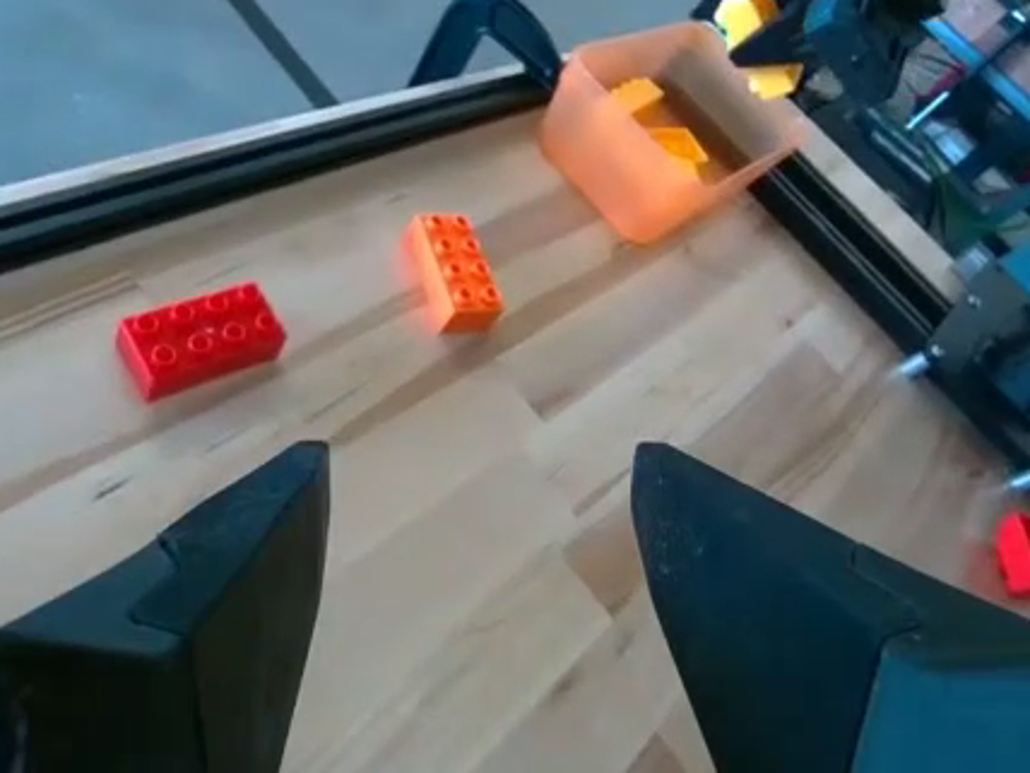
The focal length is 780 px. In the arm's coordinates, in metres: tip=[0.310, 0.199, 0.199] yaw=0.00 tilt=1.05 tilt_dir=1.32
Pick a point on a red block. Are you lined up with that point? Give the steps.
Red block: pixel (212, 335)
Where the gripper would land if it went straight down: (220, 748)
Offset right in the picture ≈ -0.031 m
Offset up in the picture ≈ 0.152 m
Picture right, in the arm's axes = (cos(yaw), sin(yaw)) = (cos(0.00), sin(0.00)) = (1.000, 0.000)
Picture up, in the arm's axes = (-sin(yaw), cos(yaw)) = (0.000, 1.000)
Move = offset right * picture right + offset up * picture up = -0.031 * (1.000, 0.000) + 0.152 * (0.000, 1.000) = (-0.031, 0.152) m
Goal = tip + move = (0.310, 0.199) + (-0.031, 0.152) = (0.279, 0.351) m
Distance to move = sqrt((-0.031)^2 + 0.152^2) = 0.155 m
Lined up (within 0.02 m)? 0.155 >= 0.02, so no
